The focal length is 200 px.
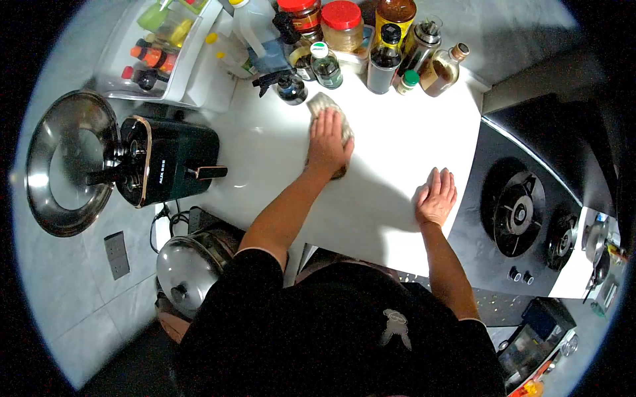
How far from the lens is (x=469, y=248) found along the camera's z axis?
0.481 m

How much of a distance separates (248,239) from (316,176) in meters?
0.203

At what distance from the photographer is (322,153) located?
46.9cm

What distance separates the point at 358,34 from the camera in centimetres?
30.1

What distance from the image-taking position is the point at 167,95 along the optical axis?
290 mm

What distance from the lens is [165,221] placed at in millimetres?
613

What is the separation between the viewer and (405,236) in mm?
528

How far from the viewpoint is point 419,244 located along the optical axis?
529 millimetres

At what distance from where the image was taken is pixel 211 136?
0.504m

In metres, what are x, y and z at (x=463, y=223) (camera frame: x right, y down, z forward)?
(0.395, 0.058, 0.480)

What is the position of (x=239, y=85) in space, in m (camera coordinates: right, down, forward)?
(-0.249, -0.345, 0.491)

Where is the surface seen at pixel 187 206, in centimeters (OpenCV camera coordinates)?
(-47.8, 1.2, 59.7)

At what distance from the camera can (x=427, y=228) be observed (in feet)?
1.379
